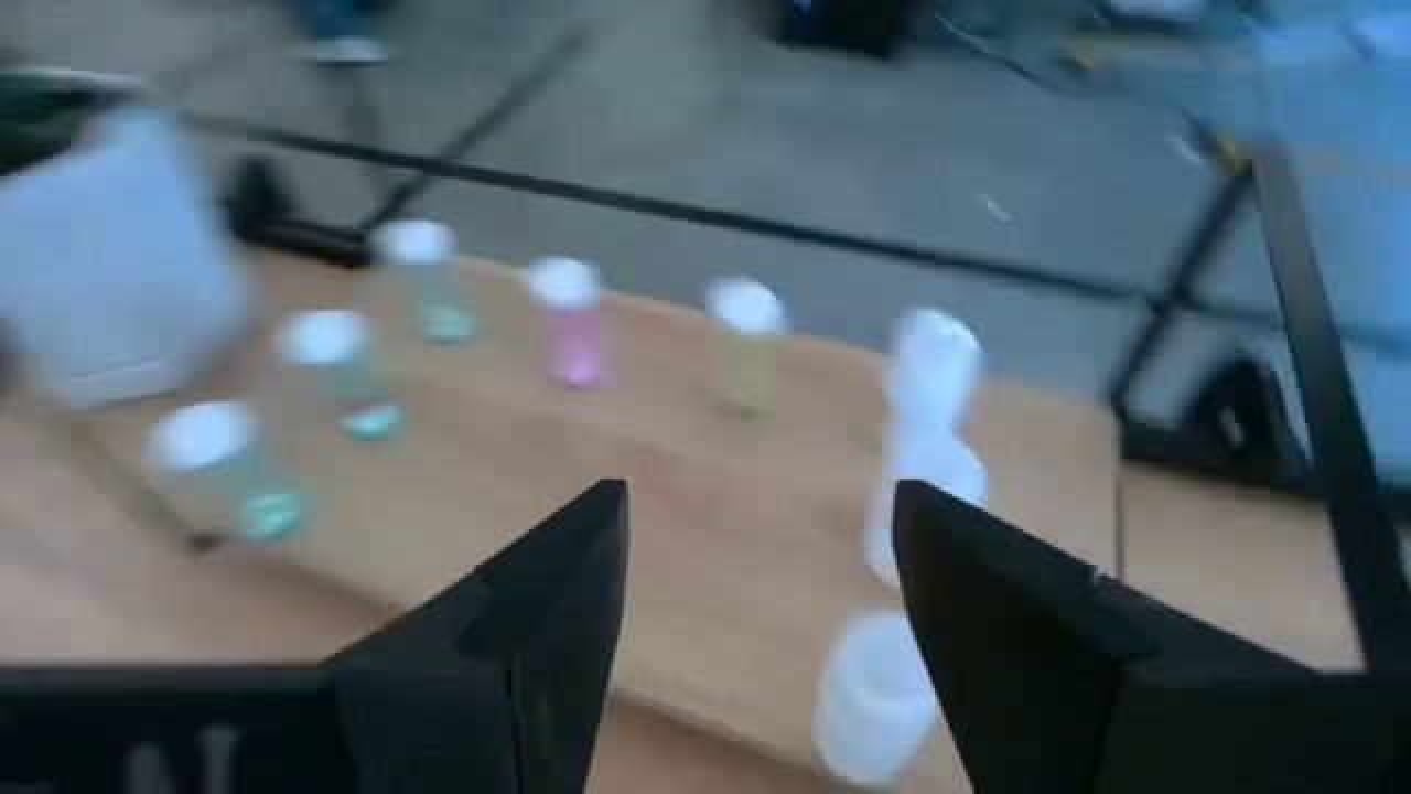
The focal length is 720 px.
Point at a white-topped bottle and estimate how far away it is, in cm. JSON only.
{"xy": [413, 243], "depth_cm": 33.2}
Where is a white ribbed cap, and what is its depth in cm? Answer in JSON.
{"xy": [741, 305], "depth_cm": 29.2}
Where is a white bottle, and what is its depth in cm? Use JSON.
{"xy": [933, 373], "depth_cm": 27.5}
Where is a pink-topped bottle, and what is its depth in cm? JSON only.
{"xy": [565, 285], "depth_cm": 30.7}
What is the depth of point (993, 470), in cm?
30.3
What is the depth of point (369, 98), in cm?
255.6
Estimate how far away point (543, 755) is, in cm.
6.7
